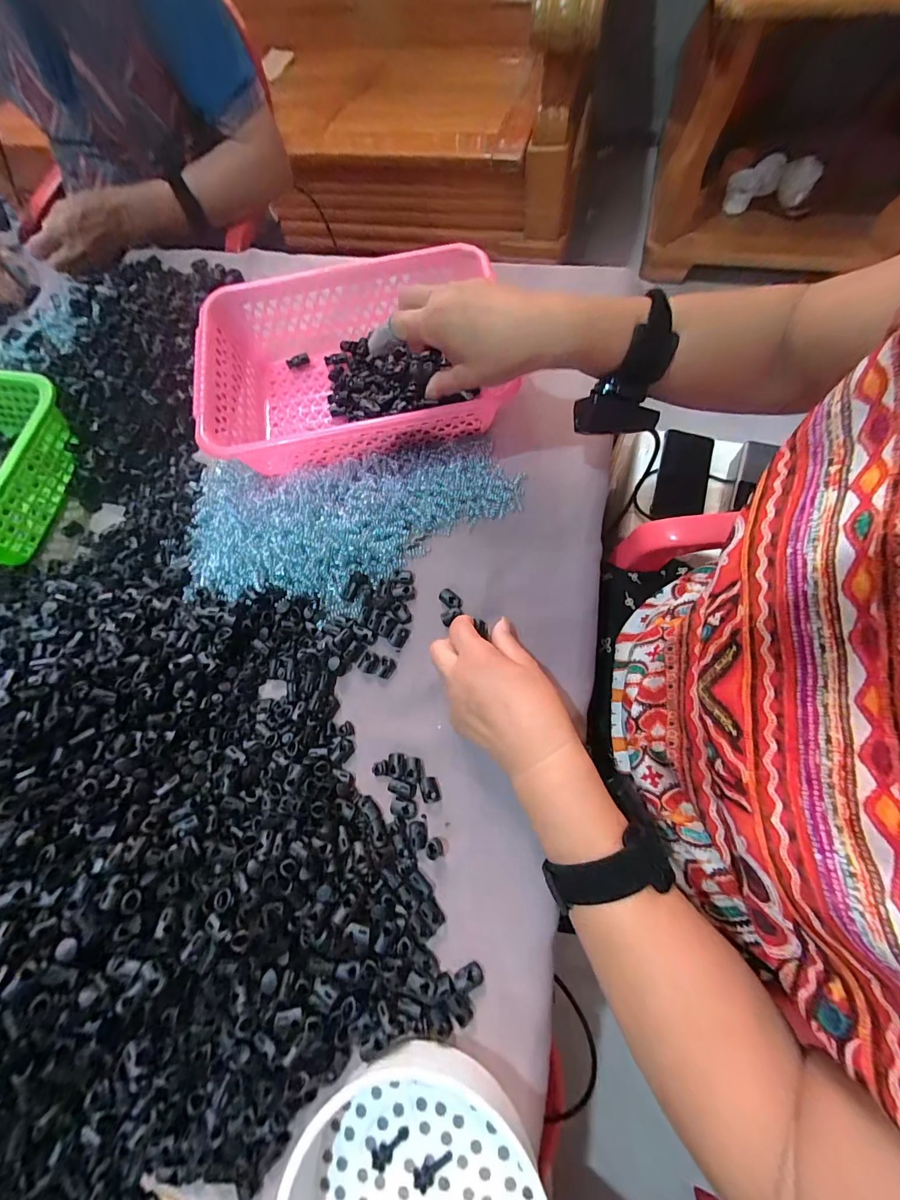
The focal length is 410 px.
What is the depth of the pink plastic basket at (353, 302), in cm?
44.1
